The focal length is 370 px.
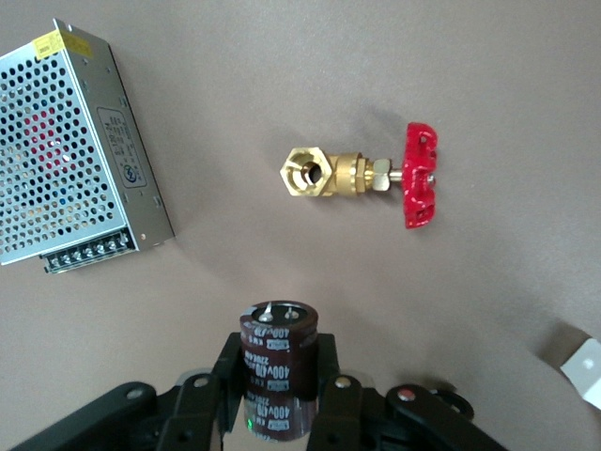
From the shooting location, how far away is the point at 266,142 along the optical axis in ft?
0.709

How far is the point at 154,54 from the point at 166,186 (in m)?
0.080

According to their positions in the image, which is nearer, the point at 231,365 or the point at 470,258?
the point at 231,365

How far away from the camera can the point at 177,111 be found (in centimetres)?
22.3

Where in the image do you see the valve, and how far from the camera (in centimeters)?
(362, 174), 18.0 centimeters

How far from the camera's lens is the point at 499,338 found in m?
0.211

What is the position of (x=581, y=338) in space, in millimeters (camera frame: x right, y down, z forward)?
(156, 61, 202)

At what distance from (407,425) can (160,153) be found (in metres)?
0.204

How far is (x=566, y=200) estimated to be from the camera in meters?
0.191

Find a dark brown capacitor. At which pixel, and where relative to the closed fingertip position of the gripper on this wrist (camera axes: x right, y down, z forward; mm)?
[277,357], offset (1, -16, -33)

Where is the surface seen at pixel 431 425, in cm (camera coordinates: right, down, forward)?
(3.4, 5.2, 9.6)

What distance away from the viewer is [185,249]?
240mm

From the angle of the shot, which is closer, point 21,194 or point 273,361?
point 273,361

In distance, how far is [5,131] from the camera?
8.35 inches

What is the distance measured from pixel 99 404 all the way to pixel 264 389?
0.055 metres

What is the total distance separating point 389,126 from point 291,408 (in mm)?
150

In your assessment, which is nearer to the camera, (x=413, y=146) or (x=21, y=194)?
(x=413, y=146)

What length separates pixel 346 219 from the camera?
21.5cm

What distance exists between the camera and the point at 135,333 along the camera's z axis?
260 millimetres

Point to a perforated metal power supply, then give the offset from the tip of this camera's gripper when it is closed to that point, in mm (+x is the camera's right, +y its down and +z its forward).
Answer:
(66, 155), offset (-123, -104, 39)
